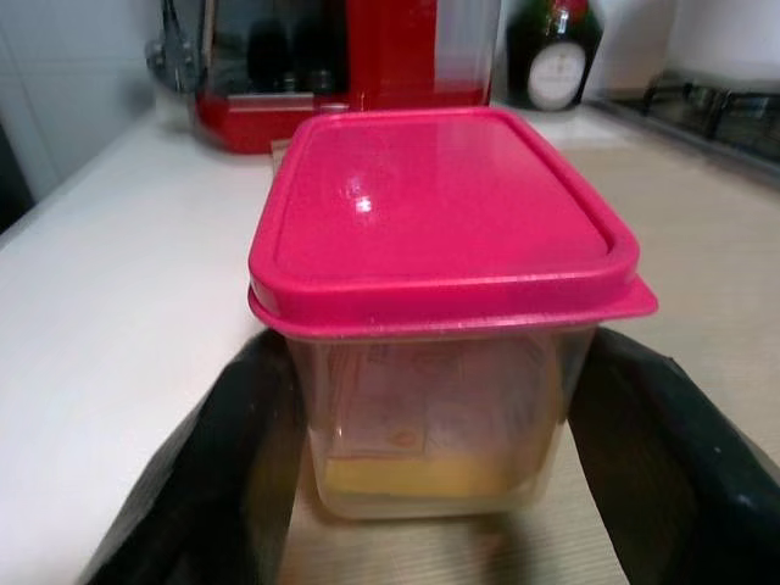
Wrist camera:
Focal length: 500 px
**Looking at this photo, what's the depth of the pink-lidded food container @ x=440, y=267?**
7.9 centimetres

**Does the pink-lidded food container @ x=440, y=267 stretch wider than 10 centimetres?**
No

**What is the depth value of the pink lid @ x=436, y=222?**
9.4 centimetres

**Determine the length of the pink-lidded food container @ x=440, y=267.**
11.2 centimetres

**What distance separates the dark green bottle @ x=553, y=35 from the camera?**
49.0 centimetres

